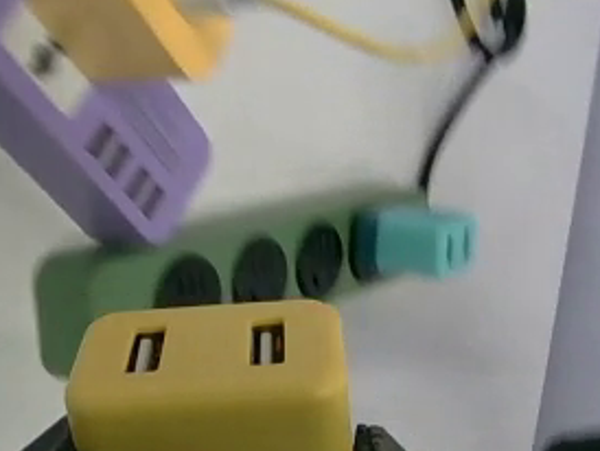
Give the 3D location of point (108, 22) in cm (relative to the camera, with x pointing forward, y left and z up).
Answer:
(24.5, 5.4, 5.6)

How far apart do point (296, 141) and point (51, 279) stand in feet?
0.541

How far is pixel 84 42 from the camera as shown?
0.258 meters

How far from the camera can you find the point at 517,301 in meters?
0.704

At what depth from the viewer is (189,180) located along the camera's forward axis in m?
0.316

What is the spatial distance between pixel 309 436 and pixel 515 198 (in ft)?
1.920

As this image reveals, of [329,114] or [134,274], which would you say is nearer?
[134,274]

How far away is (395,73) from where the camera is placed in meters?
0.498

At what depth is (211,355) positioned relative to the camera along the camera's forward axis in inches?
4.75

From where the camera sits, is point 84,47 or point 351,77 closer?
point 84,47

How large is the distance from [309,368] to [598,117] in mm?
835

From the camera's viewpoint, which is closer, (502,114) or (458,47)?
(458,47)

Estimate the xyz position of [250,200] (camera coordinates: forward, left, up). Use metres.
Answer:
(0.397, 0.023, 0.011)

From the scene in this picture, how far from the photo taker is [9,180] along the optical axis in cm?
28.6

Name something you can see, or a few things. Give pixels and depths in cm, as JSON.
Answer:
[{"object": "green power strip", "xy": [228, 274], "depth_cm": 34.2}, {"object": "yellow two-port USB charger plug", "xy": [209, 449], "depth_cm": 11.5}, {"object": "teal plug", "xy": [412, 239], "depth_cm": 39.6}]

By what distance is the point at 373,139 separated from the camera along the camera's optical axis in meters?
0.485

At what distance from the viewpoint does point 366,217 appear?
41.6 cm

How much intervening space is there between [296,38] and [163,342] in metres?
0.308
